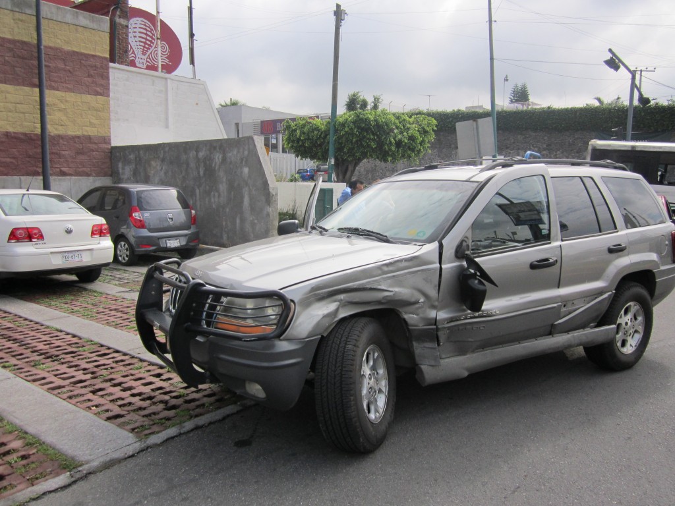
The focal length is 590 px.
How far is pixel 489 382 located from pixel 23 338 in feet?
15.5

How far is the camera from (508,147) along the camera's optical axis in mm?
37031

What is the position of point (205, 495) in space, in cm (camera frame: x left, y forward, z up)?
(72, 323, -132)

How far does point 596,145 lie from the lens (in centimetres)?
1756

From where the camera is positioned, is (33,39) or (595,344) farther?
(33,39)

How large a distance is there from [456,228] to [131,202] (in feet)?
27.1

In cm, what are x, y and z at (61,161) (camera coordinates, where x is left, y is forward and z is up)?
(695, 1495, 230)

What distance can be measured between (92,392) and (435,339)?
2754 millimetres

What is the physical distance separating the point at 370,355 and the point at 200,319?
1.06m

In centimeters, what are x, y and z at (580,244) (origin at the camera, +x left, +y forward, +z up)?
(-198, 485, 7)

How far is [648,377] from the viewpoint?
5184mm

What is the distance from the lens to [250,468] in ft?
11.6

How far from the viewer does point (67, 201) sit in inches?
355

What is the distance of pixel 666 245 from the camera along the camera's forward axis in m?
5.63

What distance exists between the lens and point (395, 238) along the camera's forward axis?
431 cm

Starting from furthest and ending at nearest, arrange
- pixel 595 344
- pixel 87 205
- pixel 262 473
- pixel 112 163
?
1. pixel 112 163
2. pixel 87 205
3. pixel 595 344
4. pixel 262 473

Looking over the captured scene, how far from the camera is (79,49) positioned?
1500 cm

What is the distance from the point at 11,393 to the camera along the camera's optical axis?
464cm

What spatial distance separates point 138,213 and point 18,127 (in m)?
5.50

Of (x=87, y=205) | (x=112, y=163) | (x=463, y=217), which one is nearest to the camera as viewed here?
(x=463, y=217)

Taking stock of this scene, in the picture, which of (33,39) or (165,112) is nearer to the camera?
(33,39)

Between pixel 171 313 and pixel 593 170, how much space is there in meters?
3.83

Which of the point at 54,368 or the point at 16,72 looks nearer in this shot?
the point at 54,368
